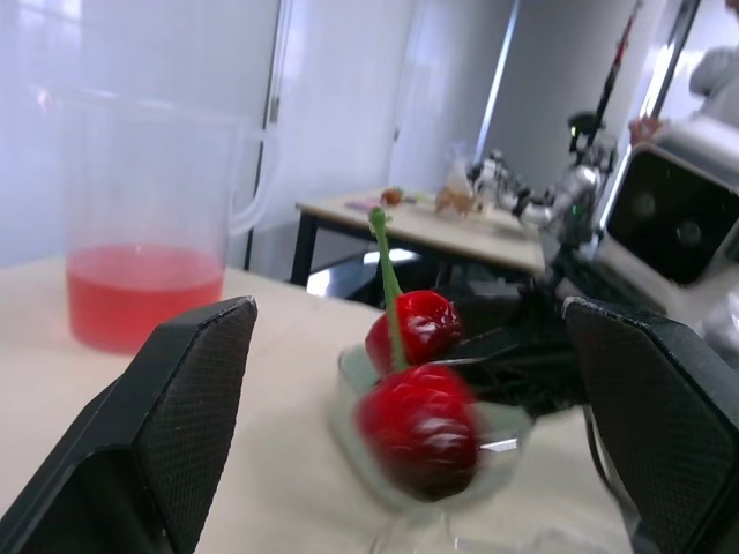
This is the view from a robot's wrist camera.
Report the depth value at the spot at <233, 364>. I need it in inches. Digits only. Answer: 3.4
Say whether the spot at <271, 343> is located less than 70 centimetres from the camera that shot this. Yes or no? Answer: Yes
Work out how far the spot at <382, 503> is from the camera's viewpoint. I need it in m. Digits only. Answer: 0.351
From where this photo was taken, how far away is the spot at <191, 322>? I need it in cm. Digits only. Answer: 7.7
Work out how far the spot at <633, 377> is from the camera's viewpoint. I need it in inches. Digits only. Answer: 3.0
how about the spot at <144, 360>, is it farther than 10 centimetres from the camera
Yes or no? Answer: No
